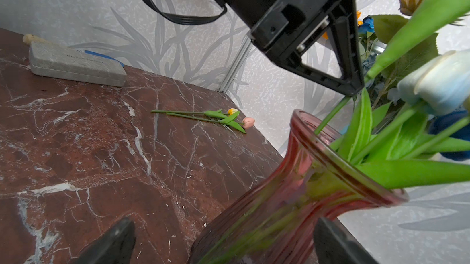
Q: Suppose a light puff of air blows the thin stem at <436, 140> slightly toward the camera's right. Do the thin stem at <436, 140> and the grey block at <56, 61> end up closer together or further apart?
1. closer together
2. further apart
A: 2
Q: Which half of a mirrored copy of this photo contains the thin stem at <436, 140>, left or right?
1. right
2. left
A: 2
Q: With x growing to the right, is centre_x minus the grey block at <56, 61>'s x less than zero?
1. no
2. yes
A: 1
